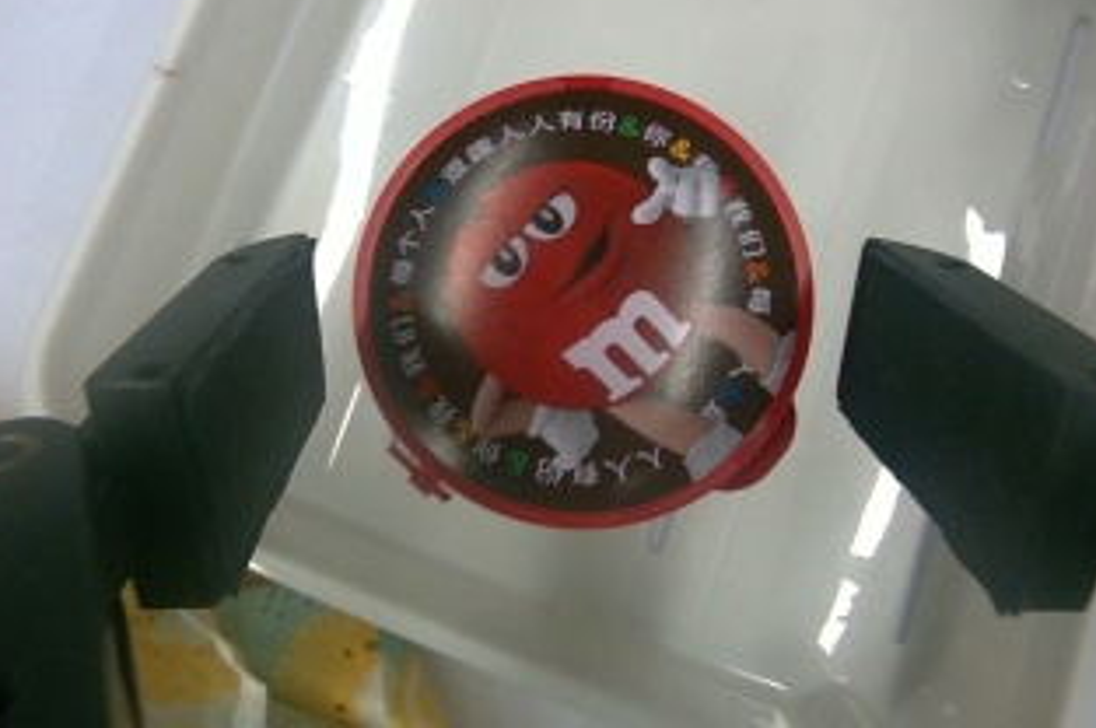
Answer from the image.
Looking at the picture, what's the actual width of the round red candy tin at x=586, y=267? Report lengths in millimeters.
63 mm, roughly.
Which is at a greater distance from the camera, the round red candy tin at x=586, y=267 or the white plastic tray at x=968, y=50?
It's the white plastic tray.
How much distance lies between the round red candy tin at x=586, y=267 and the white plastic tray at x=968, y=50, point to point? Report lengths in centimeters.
Close to 13.8 cm.
